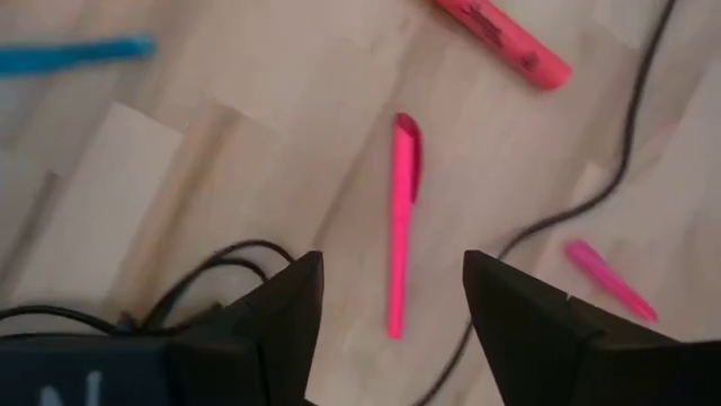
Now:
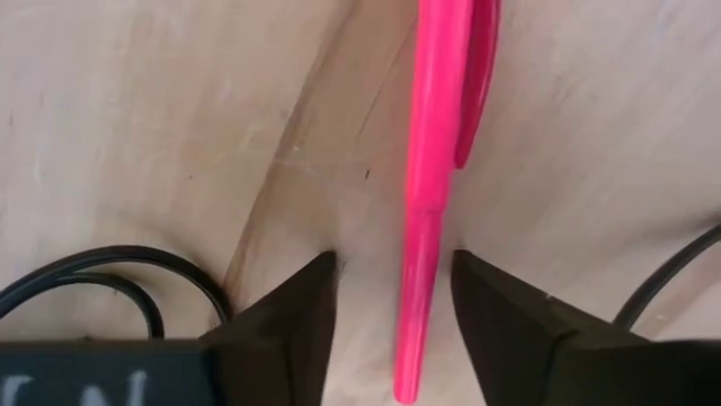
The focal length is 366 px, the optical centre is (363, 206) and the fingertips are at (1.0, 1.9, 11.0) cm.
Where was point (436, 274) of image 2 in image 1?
[407, 253]
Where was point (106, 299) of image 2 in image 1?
[237, 274]
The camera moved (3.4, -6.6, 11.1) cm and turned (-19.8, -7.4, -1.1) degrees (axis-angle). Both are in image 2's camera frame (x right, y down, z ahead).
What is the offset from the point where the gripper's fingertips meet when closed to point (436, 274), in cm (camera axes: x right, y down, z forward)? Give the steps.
In image 1: (407, 253)
Lens distortion: small
Corrected for the turn = (407, 253) rotated by (19.8, 7.4, 1.1) degrees = (458, 126)
Shift in y = 126 - 274 = -148 px
Pixels from centre = 126 - 206 = -80 px
Depth = (focal length * move down - pixels from centre * move ahead) / shift = (366 * (-6.6) - (-80) * 11.1) / (-148) = (-2415.6 - (-888)) / (-148) = -1527.6 / (-148) = 10.3 cm
Right of the camera = (x - centre x) * depth / focal length = (436 - 363) * 10.3 / 366 = 2.1 cm
Down from the camera = (y - centre y) * depth / focal length = (274 - 206) * 10.3 / 366 = 1.9 cm
Offset = (right, down, depth) - fingertips = (2.1, 1.9, 10.3) - (1.0, 1.9, 11.0) = (1.1, 0.0, -0.7) cm
Between the fingers? yes
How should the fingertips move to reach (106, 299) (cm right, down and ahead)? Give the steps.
In image 1: (237, 274)
Lens distortion: small
Corrected for the turn = (237, 274) rotated by (19.8, 7.4, 1.1) degrees = (289, 144)
Shift in x = 289 - 106 = 183 px
Pixels from centre = 289 - 363 = -74 px
Depth = (focal length * move right - pixels from centre * move ahead) / shift = (366 * 3.4 - (-74) * 11.1) / 183 = (1244.4 - (-821.4)) / 183 = 2065.8 / 183 = 11.3 cm
Right of the camera = (x - centre x) * depth / focal length = (106 - 363) * 11.3 / 366 = -7.9 cm
Down from the camera = (y - centre y) * depth / focal length = (299 - 206) * 11.3 / 366 = 2.9 cm
Offset = (right, down, depth) - fingertips = (-7.9, 2.9, 11.3) - (1.0, 1.9, 11.0) = (-8.9, 1.0, 0.3) cm
Between the fingers? no
